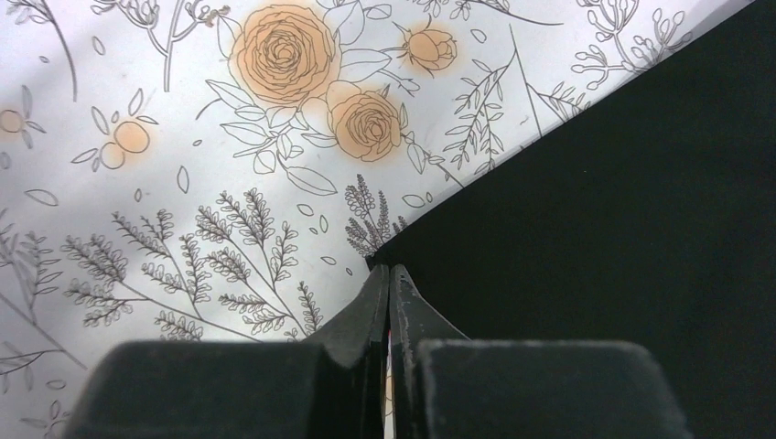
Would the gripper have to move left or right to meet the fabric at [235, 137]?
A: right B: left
B: left
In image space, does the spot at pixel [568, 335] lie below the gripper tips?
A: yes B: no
A: yes
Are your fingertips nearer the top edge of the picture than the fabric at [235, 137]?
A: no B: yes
A: no
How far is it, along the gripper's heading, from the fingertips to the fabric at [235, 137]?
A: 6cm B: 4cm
B: 4cm
